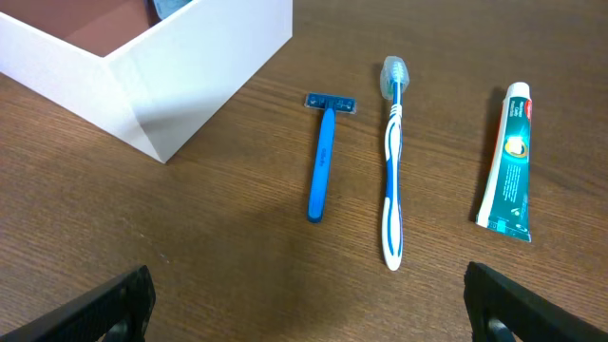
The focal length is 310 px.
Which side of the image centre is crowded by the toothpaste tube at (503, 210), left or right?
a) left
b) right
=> b
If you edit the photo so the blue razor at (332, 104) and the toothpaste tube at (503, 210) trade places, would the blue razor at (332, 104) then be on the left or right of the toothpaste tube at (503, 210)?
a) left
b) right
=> b
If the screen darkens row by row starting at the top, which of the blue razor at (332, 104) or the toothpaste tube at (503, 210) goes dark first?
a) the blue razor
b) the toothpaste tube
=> a
